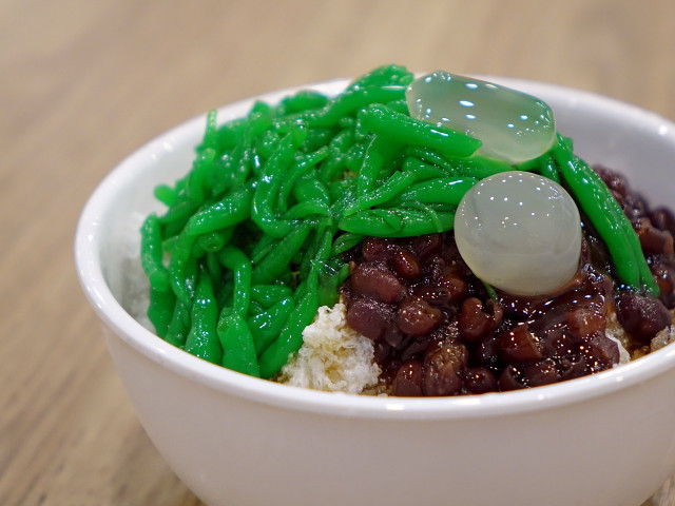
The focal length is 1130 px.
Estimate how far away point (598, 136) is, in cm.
29.5
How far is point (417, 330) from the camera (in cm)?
22.2
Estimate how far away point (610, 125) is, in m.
0.292
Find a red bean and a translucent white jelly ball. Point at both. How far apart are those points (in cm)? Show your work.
Red bean: at (444, 368), depth ~ 21.6 cm
Translucent white jelly ball: at (485, 114), depth ~ 23.8 cm
Gap across the image ~ 5.3 cm
Depth gap = 23.8 - 21.6 = 2.2 cm
Total distance = sqrt(gap across the image**2 + depth gap**2) = sqrt(5.3**2 + 2.2**2) = 5.7 cm
